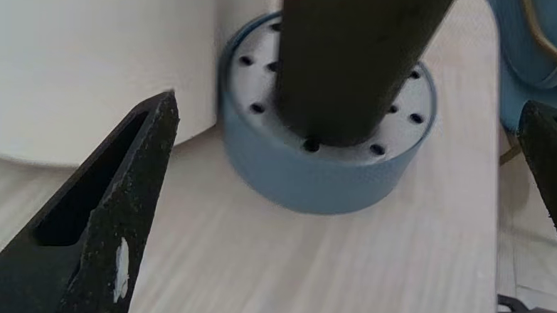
* **the round grey-blue drip tray @ (x=314, y=176) range from camera:** 235 mm.
* **the spot at (x=469, y=6) distance from the round grey-blue drip tray @ (x=314, y=176):** 270 mm.
* **the spot at (x=49, y=183)–the spot at (x=314, y=126) distance:** 147 mm.
* **distance from camera to the spot at (x=507, y=70):** 872 mm.
* **more distant: the spot at (x=274, y=294) or the spot at (x=123, y=24):** The spot at (x=274, y=294).
